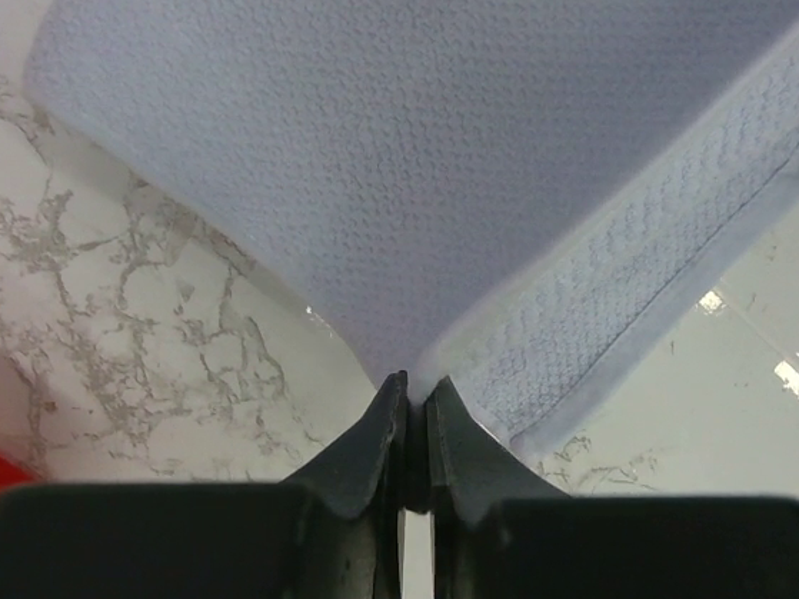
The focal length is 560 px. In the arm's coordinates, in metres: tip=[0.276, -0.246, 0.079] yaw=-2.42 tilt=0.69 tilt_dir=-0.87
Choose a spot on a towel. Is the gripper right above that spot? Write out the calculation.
Towel: pixel (499, 170)
Where the gripper would land: (418, 386)
Offset right in the image ≈ 0.029 m
Offset up in the image ≈ 0.060 m
Image right, in the arm's axes = (cos(yaw), sin(yaw)) = (cos(-2.42), sin(-2.42)) = (-0.751, -0.661)
Image up, in the arm's axes = (-sin(yaw), cos(yaw)) = (0.661, -0.751)
Move = offset right × image right + offset up × image up = 0.029 × (-0.751, -0.661) + 0.060 × (0.661, -0.751) = (0.018, -0.064) m
Goal = tip + move = (0.276, -0.246) + (0.018, -0.064) = (0.294, -0.310) m
Length of the move = √(0.018² + (-0.064)²) = 0.066 m
Lined up (within 0.02 m)? 0.066 ≥ 0.02, so no
